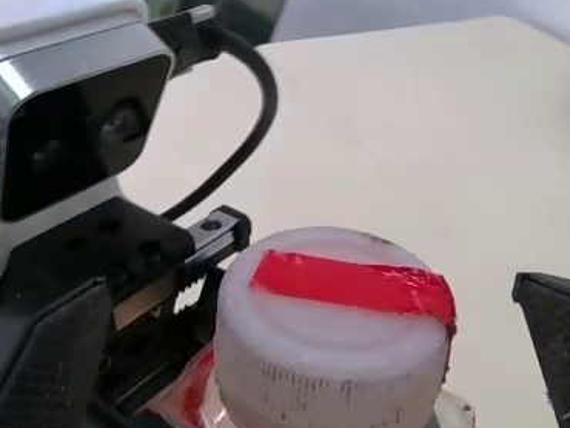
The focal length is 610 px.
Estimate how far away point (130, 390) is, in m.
0.15
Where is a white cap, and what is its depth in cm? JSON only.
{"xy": [331, 385], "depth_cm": 9.0}
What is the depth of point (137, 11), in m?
0.13
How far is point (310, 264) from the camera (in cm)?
10.6
